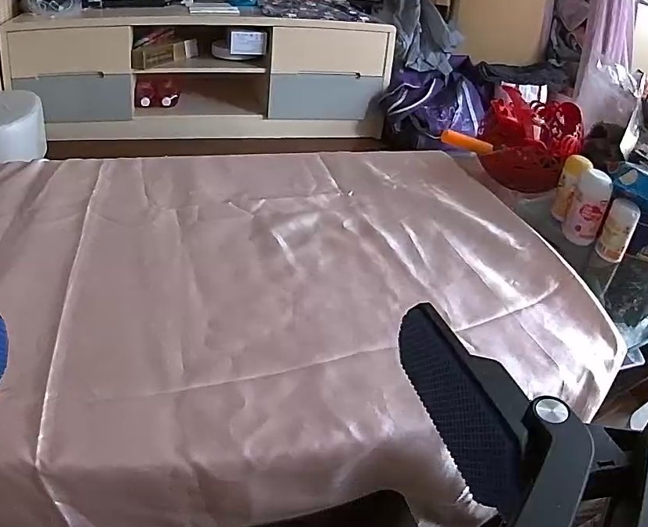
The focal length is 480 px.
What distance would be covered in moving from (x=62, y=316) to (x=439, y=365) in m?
0.414

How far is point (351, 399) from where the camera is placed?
40.8 centimetres

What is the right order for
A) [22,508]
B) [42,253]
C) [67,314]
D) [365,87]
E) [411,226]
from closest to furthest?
[22,508]
[67,314]
[42,253]
[411,226]
[365,87]

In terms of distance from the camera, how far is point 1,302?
1.335 feet

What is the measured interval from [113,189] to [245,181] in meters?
0.191

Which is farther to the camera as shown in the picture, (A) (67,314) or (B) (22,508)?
(A) (67,314)

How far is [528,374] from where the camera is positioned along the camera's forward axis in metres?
0.452

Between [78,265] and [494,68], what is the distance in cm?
185.9

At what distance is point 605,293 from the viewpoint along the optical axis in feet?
2.112

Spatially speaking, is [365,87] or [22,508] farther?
[365,87]

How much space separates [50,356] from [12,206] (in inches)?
11.28

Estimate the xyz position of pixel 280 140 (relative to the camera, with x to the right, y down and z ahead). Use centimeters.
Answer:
(-16.1, -46.6, 179.1)

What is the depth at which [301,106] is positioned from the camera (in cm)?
175.5

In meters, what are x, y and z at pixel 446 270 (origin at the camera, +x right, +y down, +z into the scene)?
(0.150, 0.012, 0.579)

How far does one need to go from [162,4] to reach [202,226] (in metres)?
1.439

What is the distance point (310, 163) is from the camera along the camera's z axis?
0.766 m

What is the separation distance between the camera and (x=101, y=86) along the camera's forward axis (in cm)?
148.8

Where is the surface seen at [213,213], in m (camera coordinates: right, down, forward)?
(-0.142, -0.064, 0.610)

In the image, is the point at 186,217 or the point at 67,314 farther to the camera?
the point at 186,217

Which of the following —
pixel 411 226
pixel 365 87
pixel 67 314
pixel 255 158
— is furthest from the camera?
pixel 365 87

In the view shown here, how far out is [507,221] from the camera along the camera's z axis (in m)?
0.671

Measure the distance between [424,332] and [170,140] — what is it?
1.738 metres

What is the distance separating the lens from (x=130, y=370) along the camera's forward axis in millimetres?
388
